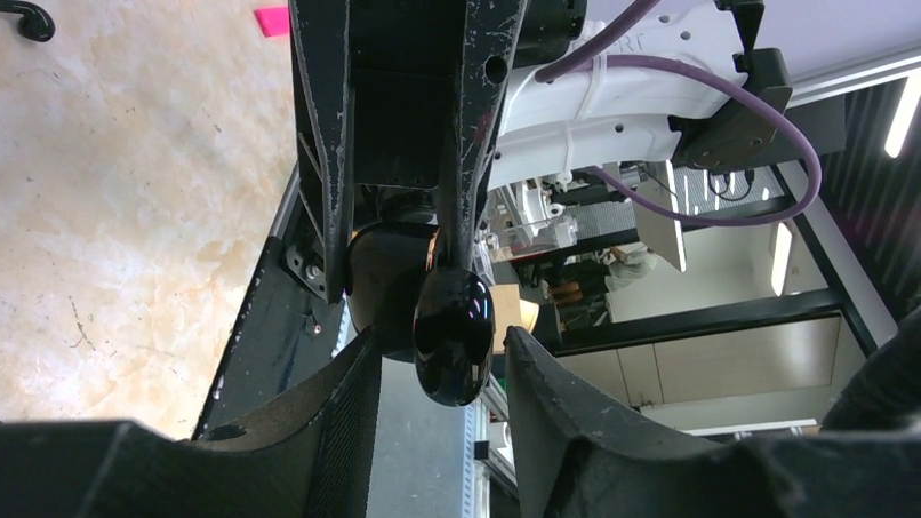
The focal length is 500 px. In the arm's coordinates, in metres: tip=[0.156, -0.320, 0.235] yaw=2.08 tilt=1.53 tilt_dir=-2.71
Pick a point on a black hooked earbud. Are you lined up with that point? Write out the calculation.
Black hooked earbud: pixel (38, 28)
Going straight down, the gripper lands at: (411, 345)
Error right in the image ≈ -0.088 m
Error up in the image ≈ 0.195 m
Image right, in the arm's axes = (cos(yaw), sin(yaw)) = (cos(2.08), sin(2.08)) = (-0.487, 0.873)
Image up, in the arm's axes = (-sin(yaw), cos(yaw)) = (-0.873, -0.487)
Move = error right · image right + error up · image up = -0.088 · (-0.487, 0.873) + 0.195 · (-0.873, -0.487) = (-0.127, -0.172) m
New position = tip + move = (0.156, -0.320) + (-0.127, -0.172) = (0.029, -0.492) m
Length of the move = √((-0.127)² + (-0.172)²) = 0.214 m
Lined up (within 0.02 m)? 0.214 ≥ 0.02, so no
